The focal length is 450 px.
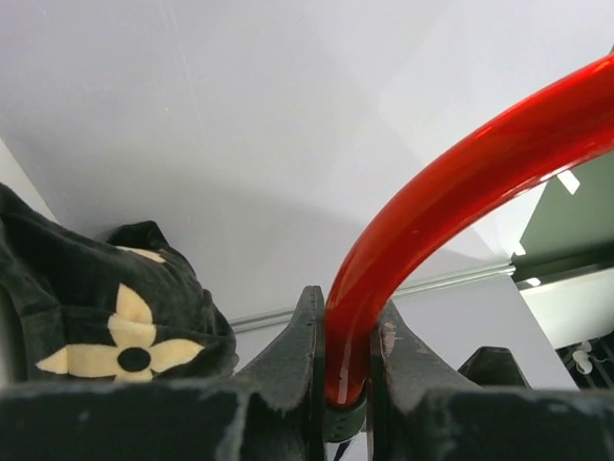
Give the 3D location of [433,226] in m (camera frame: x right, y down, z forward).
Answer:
(0.023, -0.001, 0.081)

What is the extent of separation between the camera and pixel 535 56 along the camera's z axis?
0.71m

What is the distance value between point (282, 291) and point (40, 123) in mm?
586

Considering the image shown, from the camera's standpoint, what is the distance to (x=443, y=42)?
665 mm

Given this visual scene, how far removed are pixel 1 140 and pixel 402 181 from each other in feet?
2.06

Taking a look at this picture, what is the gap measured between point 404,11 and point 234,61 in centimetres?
24.2

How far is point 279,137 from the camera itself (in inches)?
28.85

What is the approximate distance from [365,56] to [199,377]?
49.7 cm

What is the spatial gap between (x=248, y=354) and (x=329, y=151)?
0.54 metres

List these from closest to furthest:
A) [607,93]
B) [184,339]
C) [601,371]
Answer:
[607,93] < [184,339] < [601,371]

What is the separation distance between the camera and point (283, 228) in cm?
89.7

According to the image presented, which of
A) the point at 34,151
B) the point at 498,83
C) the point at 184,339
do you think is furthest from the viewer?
the point at 498,83

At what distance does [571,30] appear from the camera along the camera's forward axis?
2.271ft

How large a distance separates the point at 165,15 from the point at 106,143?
0.688 feet

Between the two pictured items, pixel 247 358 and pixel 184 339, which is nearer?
pixel 184 339

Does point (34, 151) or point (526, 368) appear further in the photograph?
point (526, 368)

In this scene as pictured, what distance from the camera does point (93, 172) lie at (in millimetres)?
710

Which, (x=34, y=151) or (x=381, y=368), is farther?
(x=34, y=151)

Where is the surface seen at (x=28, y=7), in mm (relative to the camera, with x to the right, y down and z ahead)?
(-300, -242, 531)

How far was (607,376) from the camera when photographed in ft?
7.63

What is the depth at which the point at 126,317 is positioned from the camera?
539 mm

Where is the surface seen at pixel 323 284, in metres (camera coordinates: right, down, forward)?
(0.042, 0.127, 1.071)

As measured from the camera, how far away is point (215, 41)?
599 mm
